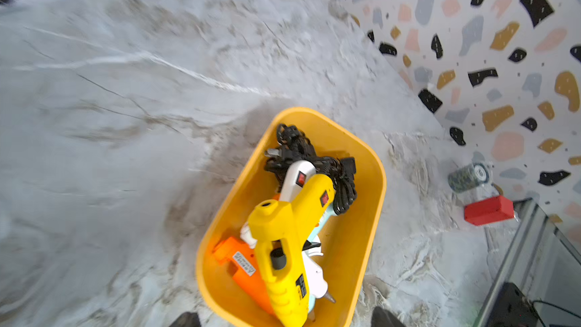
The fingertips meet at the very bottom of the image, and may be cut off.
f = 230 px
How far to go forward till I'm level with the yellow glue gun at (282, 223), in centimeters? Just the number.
7.8

